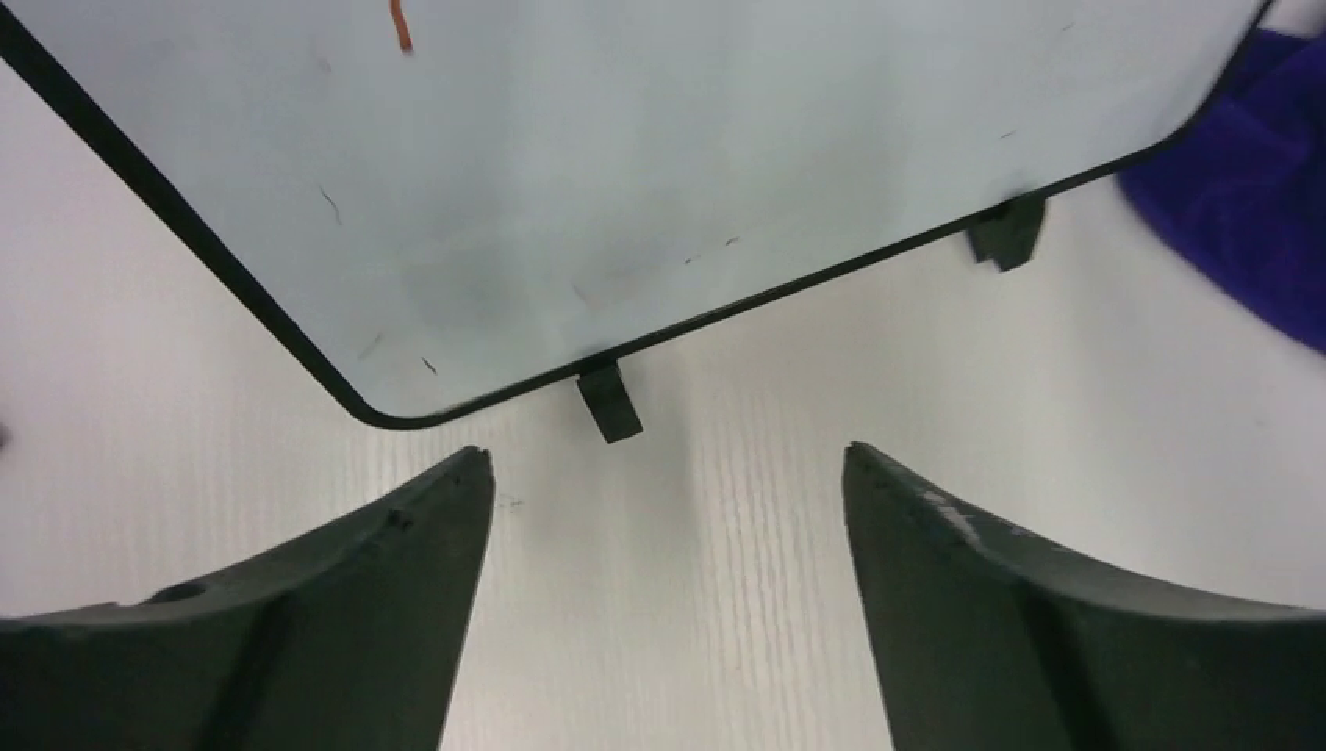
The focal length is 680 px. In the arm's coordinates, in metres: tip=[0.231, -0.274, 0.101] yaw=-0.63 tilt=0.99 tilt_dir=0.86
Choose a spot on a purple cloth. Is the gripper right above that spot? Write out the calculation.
Purple cloth: at (1226, 194)
Going straight down, the gripper lands at: (635, 457)
Offset right in the image ≈ 0.218 m
Offset up in the image ≈ 0.095 m
Image right, in the arm's axes = (cos(yaw), sin(yaw)) = (cos(-0.63), sin(-0.63)) = (0.808, -0.589)
Image up, in the arm's axes = (-sin(yaw), cos(yaw)) = (0.589, 0.808)
Move = offset right * image right + offset up * image up = 0.218 * (0.808, -0.589) + 0.095 * (0.589, 0.808) = (0.232, -0.052) m
New position = tip + move = (0.231, -0.274) + (0.232, -0.052) = (0.463, -0.326) m
Length of the move = sqrt(0.232^2 + (-0.052)^2) = 0.238 m
Lined up (within 0.02 m)? 0.238 >= 0.02, so no
